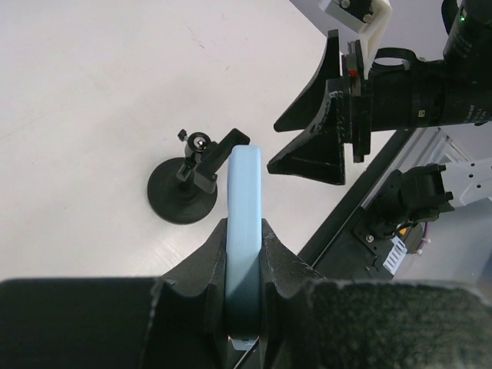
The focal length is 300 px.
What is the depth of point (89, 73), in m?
0.510
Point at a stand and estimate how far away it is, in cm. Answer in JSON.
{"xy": [187, 187], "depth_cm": 47.6}
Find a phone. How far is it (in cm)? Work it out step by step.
Pixel: (244, 202)
Edge pixels: (226, 246), (261, 247)
Span in pixels = √((261 − 226)² + (247 − 246)²) = 35 px
True span ≈ 1.2 cm
Distance = focal length × true span / span in pixels = 300 × 1.2 / 35 = 10.3 cm
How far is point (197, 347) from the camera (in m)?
0.062
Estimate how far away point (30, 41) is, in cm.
49.5
